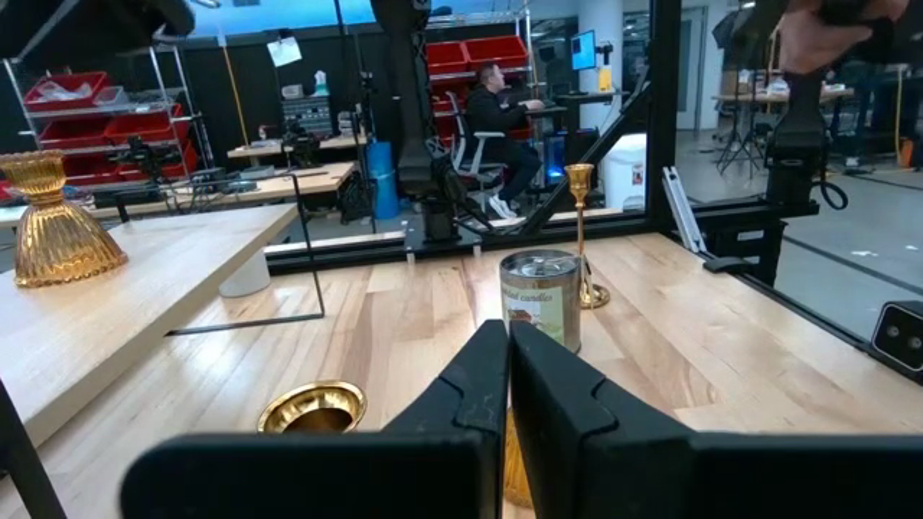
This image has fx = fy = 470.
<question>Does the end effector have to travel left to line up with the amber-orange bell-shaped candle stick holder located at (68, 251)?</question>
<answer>yes</answer>
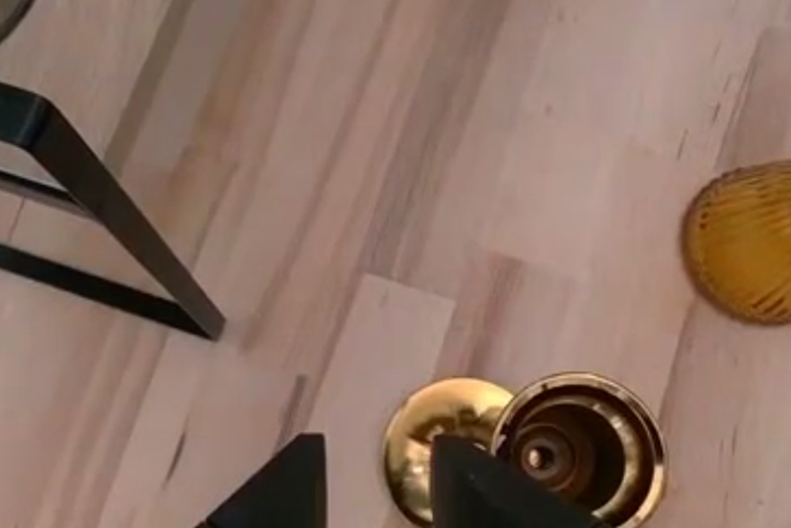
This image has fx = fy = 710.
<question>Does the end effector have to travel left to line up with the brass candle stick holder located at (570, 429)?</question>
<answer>no</answer>
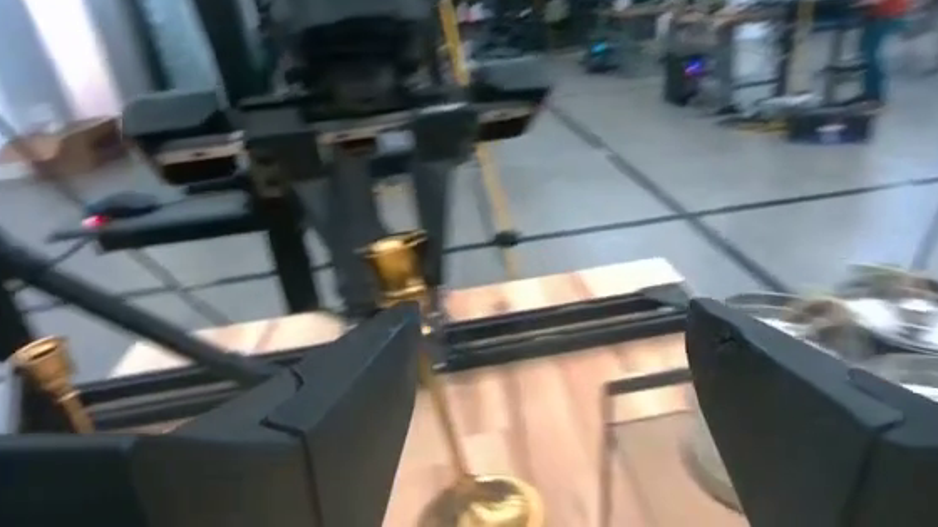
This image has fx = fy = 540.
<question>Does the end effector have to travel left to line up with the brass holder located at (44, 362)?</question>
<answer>yes</answer>
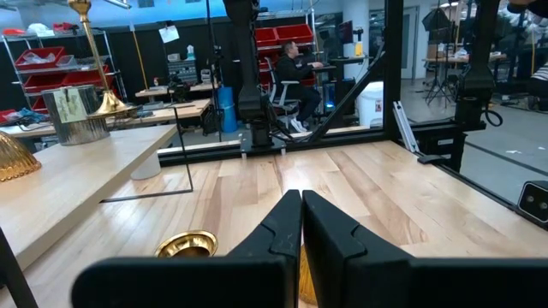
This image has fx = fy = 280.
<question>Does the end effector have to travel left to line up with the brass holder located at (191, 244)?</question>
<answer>yes</answer>
